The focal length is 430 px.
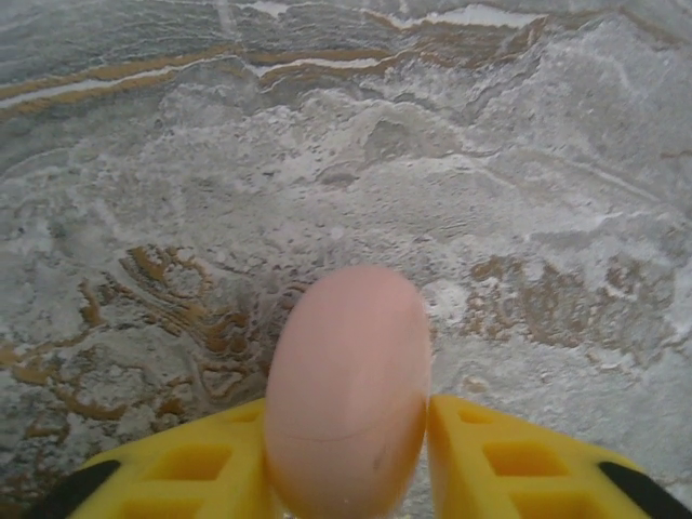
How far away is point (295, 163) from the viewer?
10.7 centimetres

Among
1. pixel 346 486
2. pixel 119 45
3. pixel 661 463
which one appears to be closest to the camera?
pixel 346 486

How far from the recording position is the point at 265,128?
10.4cm

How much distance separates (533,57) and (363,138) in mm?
85

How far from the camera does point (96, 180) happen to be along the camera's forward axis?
8.6cm

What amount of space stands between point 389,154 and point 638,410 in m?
0.15

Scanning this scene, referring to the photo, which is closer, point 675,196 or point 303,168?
point 303,168

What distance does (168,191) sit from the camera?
0.09 meters

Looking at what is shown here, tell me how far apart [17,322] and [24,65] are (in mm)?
49

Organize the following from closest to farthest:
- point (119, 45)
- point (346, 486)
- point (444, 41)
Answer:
point (346, 486)
point (119, 45)
point (444, 41)

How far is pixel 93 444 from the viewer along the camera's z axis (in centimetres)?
8.3

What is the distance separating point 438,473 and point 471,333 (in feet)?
0.20

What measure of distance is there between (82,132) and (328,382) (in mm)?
70

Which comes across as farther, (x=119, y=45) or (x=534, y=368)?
(x=534, y=368)

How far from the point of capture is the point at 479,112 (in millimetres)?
139

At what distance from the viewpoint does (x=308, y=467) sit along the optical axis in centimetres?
6.3

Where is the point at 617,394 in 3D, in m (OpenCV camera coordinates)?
(0.108, 0.053, 0.165)

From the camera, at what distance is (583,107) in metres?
0.17

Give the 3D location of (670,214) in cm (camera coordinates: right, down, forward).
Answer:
(15.1, -2.1, 19.4)

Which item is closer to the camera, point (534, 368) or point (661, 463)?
point (534, 368)

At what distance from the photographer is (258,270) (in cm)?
10.1

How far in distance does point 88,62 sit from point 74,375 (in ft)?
0.21

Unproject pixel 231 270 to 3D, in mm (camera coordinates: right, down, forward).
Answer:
(-26, 3, 98)
